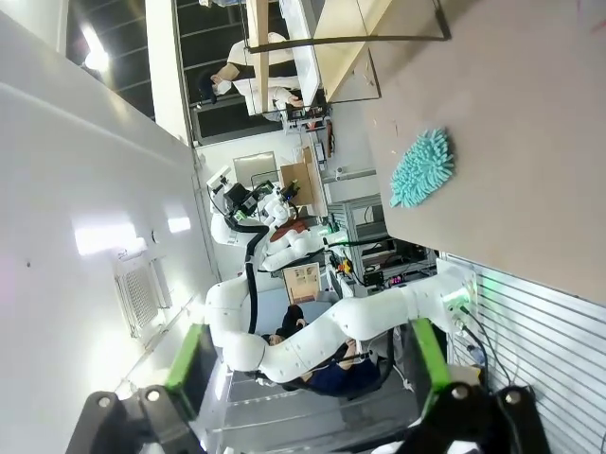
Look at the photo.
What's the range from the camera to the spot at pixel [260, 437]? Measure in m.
The camera is 3.298 m from the spot at pixel [260, 437].
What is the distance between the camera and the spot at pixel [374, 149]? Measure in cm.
The camera is 108.1 cm from the spot at pixel [374, 149].
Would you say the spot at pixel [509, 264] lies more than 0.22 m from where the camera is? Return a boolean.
true
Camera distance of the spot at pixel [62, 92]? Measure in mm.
2084 mm or so.
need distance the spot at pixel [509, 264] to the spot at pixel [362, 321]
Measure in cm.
roughly 43.0 cm
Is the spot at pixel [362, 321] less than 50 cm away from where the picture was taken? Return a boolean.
false
